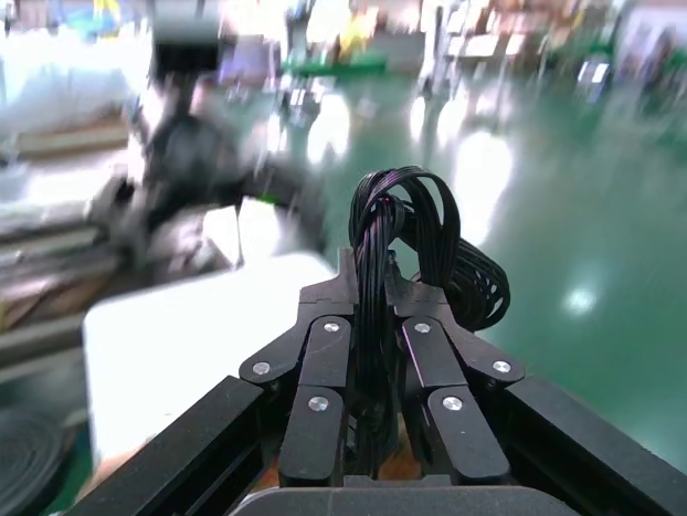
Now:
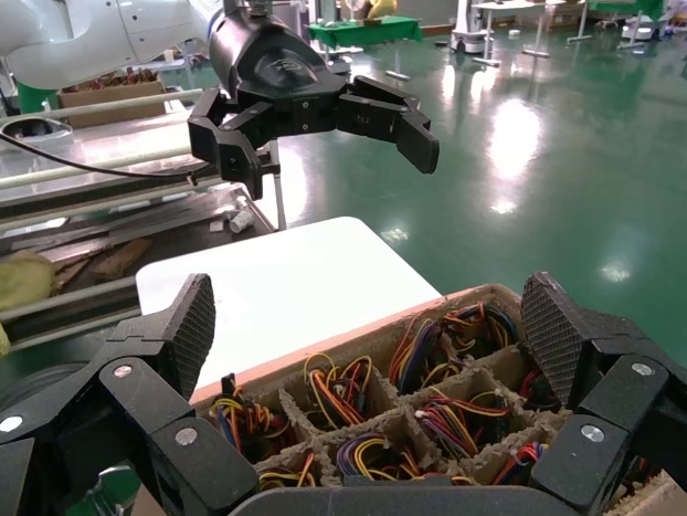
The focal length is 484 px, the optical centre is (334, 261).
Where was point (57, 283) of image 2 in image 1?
[7, 322]
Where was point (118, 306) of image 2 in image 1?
[71, 344]
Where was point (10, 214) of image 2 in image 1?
out of view
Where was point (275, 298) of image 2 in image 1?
[226, 340]
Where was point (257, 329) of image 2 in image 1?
[206, 373]
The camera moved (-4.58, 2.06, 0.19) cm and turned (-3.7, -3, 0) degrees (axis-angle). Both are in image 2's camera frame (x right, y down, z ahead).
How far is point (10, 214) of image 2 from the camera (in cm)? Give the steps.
In image 1: out of view, so can't triangulate
Depth by eye ≈ 123.8 cm
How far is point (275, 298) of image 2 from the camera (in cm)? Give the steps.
In image 1: (226, 340)
Lens distortion: small
With the camera's turn undone = (226, 340) rotated by (3.7, 3, 0) degrees = (253, 308)
Shift in x = 253 − 275 = -22 px
Pixels from centre = 253 − 334 = -81 px
Depth = (focal length × move right − pixels from centre × move ahead) / shift = (484 × (-4.58) − (-81) × 0.19) / (-22) = (-2216.72 − (-15.39)) / (-22) = -2201.33 / (-22) = 100.1 cm
